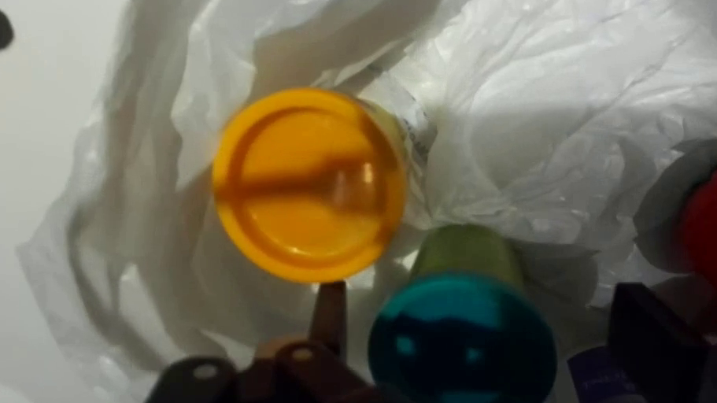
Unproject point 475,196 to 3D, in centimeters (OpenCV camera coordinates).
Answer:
(3.7, -0.2, 18.2)

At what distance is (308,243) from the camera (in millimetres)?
151

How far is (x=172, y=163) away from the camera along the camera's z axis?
0.463ft

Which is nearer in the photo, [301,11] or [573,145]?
[301,11]

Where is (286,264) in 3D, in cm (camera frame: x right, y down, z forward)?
(-1.9, 1.6, 15.0)

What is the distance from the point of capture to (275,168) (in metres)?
0.146

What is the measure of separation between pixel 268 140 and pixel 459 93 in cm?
6.5

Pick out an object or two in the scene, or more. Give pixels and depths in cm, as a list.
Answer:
- yellow tub (308, 186): 14.6 cm
- teal-lidded tub (463, 353): 15.0 cm

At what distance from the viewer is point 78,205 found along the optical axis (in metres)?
0.123

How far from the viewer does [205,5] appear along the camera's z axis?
0.135 m

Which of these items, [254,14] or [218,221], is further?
[218,221]

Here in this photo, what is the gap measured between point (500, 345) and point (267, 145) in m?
0.078

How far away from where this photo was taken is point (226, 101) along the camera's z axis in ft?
0.455

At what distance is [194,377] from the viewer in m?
0.107

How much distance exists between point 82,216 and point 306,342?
0.178 feet

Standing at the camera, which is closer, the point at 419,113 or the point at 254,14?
the point at 254,14

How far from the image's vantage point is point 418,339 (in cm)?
15.1

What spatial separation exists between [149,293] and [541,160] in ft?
0.384
